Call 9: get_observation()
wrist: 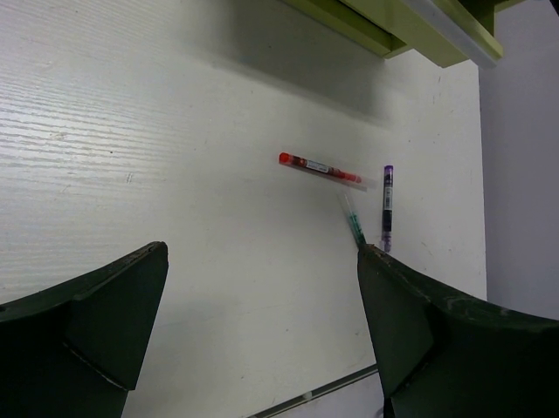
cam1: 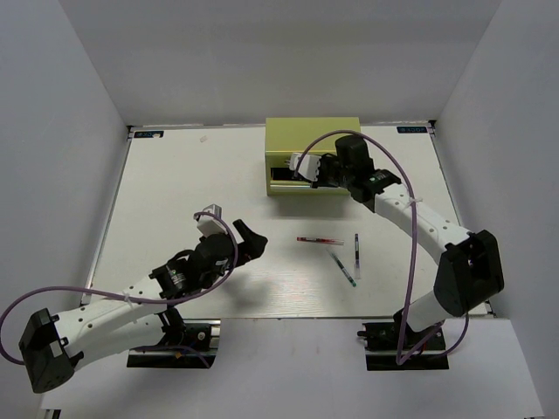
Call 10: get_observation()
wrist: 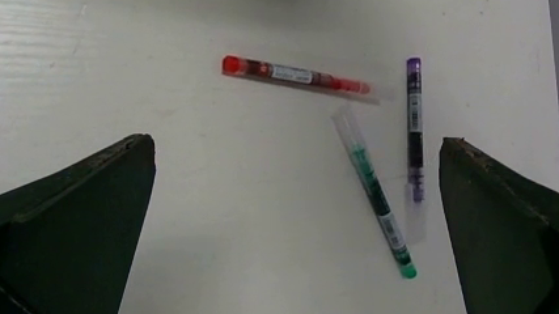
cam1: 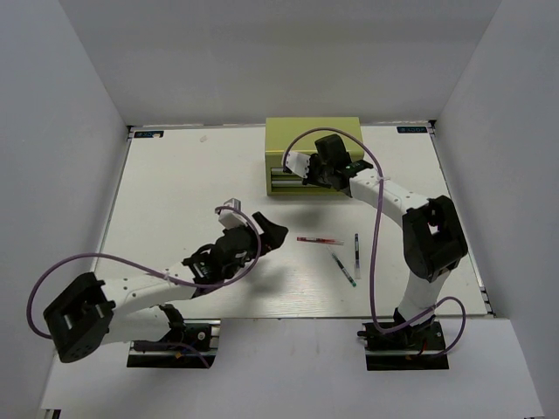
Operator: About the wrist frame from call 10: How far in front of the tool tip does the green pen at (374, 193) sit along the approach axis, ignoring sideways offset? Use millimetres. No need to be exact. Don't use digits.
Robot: eighty-nine millimetres
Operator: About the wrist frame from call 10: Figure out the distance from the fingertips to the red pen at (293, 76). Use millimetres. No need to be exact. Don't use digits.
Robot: one hundred fifty-eight millimetres
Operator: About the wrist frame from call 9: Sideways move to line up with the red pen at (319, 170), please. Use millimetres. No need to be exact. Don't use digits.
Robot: right by fifty-two millimetres
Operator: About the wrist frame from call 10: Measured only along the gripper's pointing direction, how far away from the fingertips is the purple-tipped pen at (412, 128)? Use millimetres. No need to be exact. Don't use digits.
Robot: one hundred forty-seven millimetres
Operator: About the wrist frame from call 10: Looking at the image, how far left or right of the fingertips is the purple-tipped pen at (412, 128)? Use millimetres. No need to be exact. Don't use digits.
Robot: right by eighty-two millimetres
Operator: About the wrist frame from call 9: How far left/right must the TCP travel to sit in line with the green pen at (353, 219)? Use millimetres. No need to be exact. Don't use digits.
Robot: right by ninety-six millimetres
